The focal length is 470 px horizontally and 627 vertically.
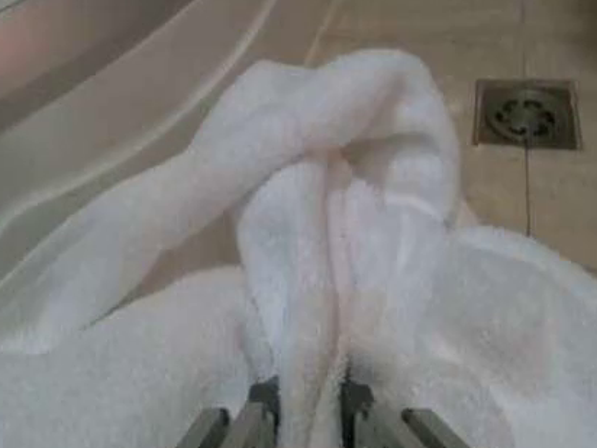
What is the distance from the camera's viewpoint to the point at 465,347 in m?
0.208

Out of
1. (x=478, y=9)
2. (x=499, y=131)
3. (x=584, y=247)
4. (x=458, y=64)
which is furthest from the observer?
(x=478, y=9)

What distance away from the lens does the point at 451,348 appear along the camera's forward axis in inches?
8.25

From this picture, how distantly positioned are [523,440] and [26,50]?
36.4cm

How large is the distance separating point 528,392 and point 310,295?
96 millimetres

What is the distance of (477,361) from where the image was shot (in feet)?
0.674

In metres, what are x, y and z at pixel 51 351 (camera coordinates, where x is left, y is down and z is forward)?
(0.115, 0.045, 0.214)

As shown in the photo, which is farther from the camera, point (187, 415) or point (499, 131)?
point (499, 131)

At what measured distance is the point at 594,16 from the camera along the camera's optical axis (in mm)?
586

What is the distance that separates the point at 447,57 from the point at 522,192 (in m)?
0.198

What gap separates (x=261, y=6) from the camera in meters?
0.514

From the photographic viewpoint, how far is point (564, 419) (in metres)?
0.188

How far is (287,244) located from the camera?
21.4cm

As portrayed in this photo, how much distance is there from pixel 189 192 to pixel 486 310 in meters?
0.145

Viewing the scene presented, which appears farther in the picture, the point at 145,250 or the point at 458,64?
the point at 458,64

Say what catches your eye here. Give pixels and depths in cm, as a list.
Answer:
- floor drain (523, 113): 50.0 cm

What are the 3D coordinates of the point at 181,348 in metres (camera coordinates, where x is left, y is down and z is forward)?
(0.052, 0.042, 0.206)

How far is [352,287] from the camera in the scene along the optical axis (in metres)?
0.223
